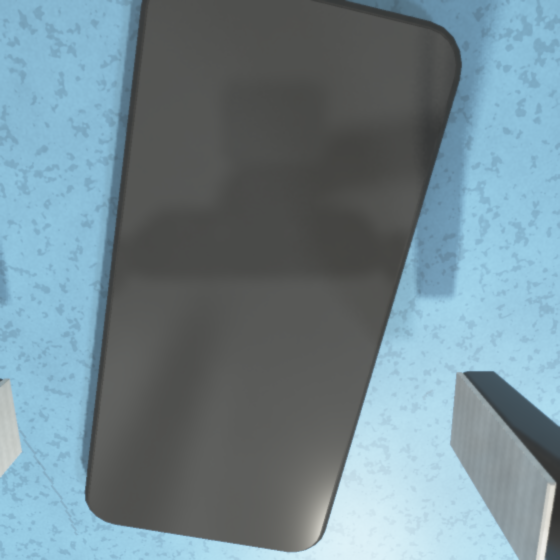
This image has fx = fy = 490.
(1) How much space is there between your fingertips and the phone? Use a full sentence.
Solution: Measured at the fingertips, my distance to the phone is 38 mm.
(2) How far forward is the spot at column 468, row 70, measured from the fingertips along where the gripper points? Use a full sentence.
Solution: To be level with the spot at column 468, row 70, the gripper must still advance 20 mm.
(3) From where this photo was taken, how far away is the spot at column 546, row 274? Use a full sentence.
Solution: The spot at column 546, row 274 lies at roughly 131 mm from the camera.
